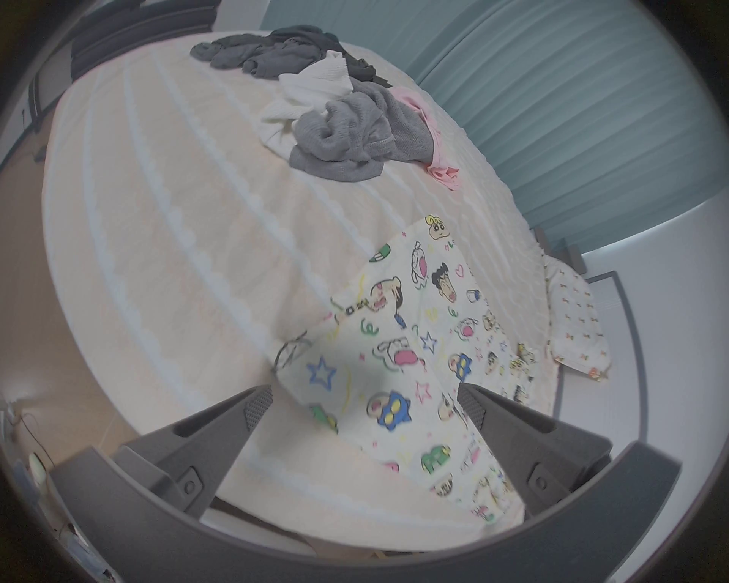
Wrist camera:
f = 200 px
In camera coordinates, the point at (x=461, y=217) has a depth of 39.7 cm.
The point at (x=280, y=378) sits 13.8 cm from the camera.
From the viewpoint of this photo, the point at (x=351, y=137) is 21.5 cm away.
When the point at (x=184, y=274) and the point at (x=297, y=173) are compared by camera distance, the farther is the point at (x=297, y=173).
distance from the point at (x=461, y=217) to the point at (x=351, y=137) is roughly 30.1 cm
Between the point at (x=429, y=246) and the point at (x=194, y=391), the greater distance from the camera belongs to the point at (x=429, y=246).
